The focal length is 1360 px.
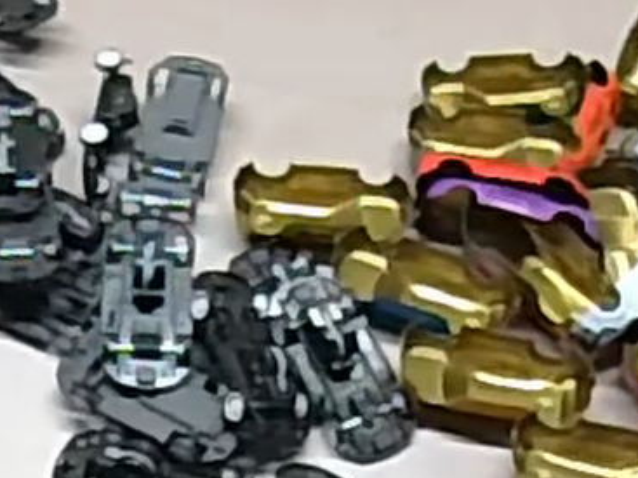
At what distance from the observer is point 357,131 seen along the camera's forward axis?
1.783 ft

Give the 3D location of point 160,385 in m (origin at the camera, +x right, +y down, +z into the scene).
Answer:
(-0.051, 0.047, 0.438)

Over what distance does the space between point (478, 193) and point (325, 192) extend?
0.057 m

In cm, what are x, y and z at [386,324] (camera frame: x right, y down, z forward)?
(2.3, 2.9, 46.5)

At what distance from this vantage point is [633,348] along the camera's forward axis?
47.3cm

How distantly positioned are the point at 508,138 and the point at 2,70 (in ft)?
0.656

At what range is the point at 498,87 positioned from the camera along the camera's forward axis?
55.8cm

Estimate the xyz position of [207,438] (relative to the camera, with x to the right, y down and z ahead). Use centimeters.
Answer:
(-3.5, 6.3, 42.9)

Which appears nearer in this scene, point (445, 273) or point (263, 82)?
point (445, 273)

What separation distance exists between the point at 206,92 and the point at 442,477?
176 millimetres

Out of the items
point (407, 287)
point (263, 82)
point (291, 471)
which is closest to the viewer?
point (291, 471)

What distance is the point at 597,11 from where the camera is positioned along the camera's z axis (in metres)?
0.585

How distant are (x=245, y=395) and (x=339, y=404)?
3.6cm

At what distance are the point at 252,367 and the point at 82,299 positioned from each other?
0.069 meters

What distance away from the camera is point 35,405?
44.4 cm

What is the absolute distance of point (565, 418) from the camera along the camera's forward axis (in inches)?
17.99

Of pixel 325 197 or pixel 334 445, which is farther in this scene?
pixel 325 197

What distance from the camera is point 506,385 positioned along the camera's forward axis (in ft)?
1.541

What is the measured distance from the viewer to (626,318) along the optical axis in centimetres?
46.6

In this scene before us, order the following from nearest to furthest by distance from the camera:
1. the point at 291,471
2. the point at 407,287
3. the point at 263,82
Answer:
1. the point at 291,471
2. the point at 407,287
3. the point at 263,82

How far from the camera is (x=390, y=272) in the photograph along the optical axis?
0.491 meters

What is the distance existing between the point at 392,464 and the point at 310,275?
0.073 meters
